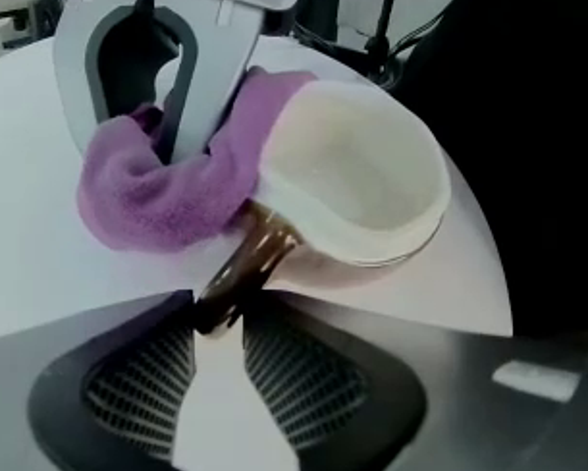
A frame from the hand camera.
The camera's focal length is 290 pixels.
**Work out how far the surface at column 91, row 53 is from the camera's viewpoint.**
Along the camera's viewing axis, the surface at column 91, row 53 is 9.2 centimetres out.

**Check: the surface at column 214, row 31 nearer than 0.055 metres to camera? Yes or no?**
no

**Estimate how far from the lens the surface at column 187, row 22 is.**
From the lens, the surface at column 187, row 22 is about 9.4 centimetres away.

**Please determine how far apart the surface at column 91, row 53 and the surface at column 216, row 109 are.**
The surface at column 91, row 53 and the surface at column 216, row 109 are 6.7 centimetres apart.

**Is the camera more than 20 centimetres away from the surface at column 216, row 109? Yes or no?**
no

